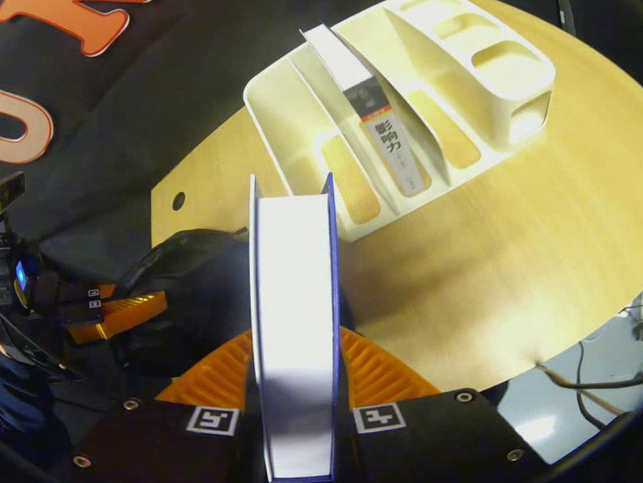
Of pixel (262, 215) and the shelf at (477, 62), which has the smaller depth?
Pixel (262, 215).
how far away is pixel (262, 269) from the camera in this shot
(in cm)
11.5 cm.
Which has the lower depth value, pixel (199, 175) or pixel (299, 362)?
Pixel (299, 362).
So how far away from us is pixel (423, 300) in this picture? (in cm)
36.0 cm.
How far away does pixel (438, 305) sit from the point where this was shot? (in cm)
34.8 cm.
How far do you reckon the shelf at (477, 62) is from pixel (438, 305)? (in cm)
34.0 cm.
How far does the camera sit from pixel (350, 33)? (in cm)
29.4 cm.
